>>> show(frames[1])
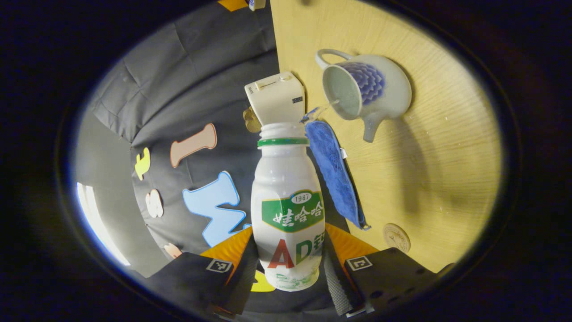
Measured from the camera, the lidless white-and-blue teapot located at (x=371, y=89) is 7.2 centimetres away.
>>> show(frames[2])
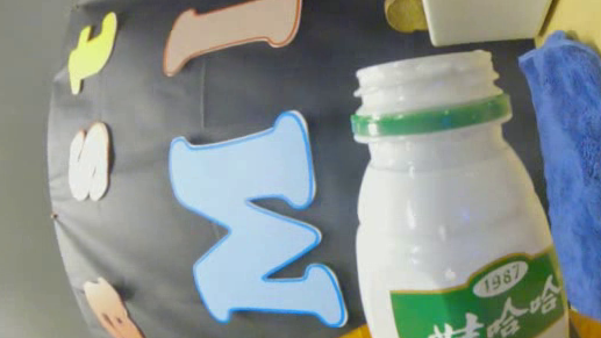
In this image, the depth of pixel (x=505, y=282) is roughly 7.1 centimetres.
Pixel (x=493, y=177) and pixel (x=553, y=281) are 3.7 centimetres apart.
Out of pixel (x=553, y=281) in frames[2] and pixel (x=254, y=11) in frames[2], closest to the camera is pixel (x=553, y=281) in frames[2].
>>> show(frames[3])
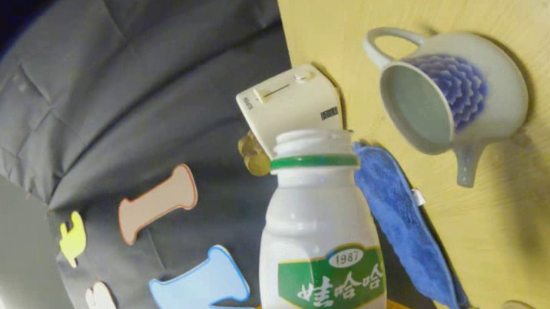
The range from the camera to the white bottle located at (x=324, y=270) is 7.4 centimetres.
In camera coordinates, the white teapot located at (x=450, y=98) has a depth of 7.7 centimetres.
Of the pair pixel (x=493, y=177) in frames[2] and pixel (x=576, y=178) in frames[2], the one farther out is pixel (x=576, y=178) in frames[2].
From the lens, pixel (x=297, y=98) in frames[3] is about 36.9 centimetres away.
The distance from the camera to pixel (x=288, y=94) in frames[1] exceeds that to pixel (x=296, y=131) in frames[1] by 23.4 centimetres.
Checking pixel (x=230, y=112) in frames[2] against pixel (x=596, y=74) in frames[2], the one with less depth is pixel (x=596, y=74) in frames[2].
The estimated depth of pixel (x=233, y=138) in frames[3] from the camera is 56.4 centimetres.
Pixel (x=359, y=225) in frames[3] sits 8.4 centimetres from the camera.
